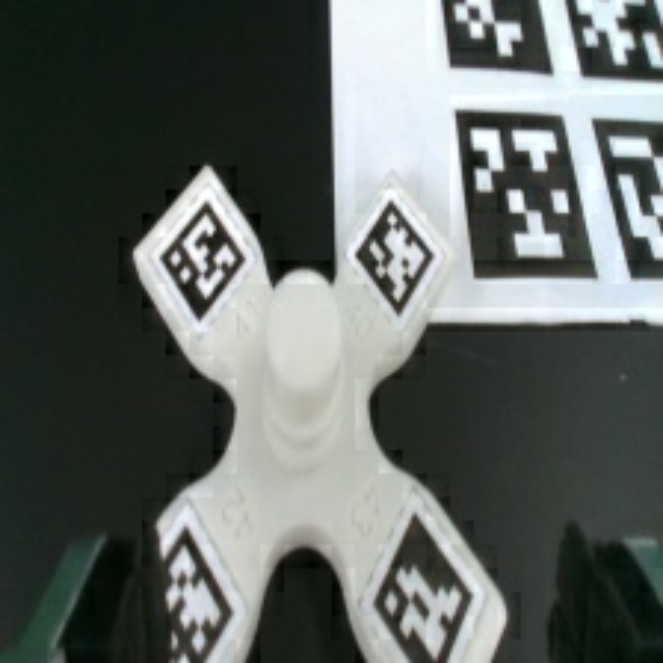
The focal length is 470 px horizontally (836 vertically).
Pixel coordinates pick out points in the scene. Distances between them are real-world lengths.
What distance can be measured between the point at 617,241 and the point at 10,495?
21.5 cm

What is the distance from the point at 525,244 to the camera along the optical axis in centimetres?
17.9

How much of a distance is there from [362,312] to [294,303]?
3.7cm

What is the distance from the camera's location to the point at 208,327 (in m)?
0.147

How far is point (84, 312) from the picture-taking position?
15.8cm

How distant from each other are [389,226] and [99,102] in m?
0.119

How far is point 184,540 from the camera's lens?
0.404 ft

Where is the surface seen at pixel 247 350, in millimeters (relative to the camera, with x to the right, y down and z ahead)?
(-28, 4, 144)

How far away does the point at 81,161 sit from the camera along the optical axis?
0.177 m

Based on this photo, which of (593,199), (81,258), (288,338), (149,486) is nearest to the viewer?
(288,338)

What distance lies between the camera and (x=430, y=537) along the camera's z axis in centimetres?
12.7

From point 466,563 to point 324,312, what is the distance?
54mm

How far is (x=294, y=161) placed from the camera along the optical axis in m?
0.184

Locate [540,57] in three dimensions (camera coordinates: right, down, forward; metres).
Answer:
(0.091, -0.067, 0.210)

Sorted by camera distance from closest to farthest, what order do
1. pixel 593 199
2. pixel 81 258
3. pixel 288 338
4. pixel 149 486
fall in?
pixel 288 338 → pixel 149 486 → pixel 81 258 → pixel 593 199

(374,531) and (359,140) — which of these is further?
(359,140)

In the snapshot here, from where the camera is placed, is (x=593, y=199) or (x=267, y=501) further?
(x=593, y=199)

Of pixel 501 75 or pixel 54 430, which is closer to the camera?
pixel 54 430

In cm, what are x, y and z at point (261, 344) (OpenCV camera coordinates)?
(-2.3, 0.3, 14.5)

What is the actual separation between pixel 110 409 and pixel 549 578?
0.139 m

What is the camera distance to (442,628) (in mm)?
121

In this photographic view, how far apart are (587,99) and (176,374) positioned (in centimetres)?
18.1

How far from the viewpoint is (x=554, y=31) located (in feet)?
0.708
